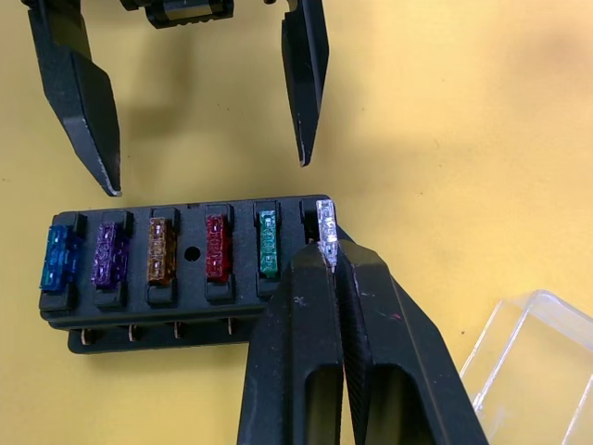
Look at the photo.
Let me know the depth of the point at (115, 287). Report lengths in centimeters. Roughly 11.4 centimeters
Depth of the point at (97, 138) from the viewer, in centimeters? Roughly 13.1 centimeters
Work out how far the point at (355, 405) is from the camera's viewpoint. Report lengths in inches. Roughly 2.6 inches
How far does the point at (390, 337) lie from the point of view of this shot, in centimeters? Roughly 6.2 centimeters
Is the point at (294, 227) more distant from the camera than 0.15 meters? No
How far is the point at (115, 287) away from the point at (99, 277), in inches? Roughly 0.2 inches
